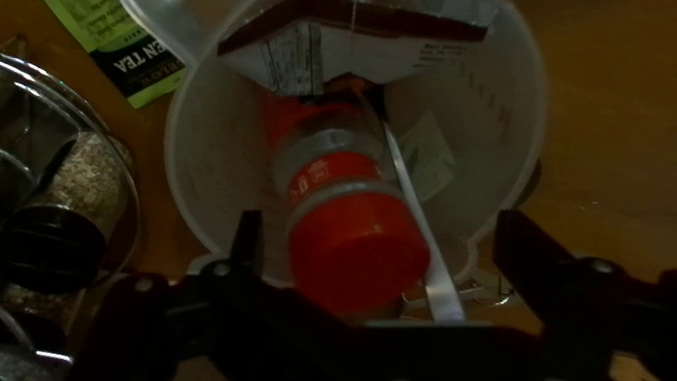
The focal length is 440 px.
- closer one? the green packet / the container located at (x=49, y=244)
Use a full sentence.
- Of the green packet and the container located at (x=49, y=244), the camera is closer to the container.
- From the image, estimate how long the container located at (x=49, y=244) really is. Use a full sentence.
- The maximum extent of the container located at (x=49, y=244) is roughly 7.8 cm.
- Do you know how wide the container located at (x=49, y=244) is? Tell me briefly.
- The width of the container located at (x=49, y=244) is 4.1 cm.
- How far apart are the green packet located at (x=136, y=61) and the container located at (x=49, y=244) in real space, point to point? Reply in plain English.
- Straight-line distance, the green packet located at (x=136, y=61) to the container located at (x=49, y=244): 11.3 cm.
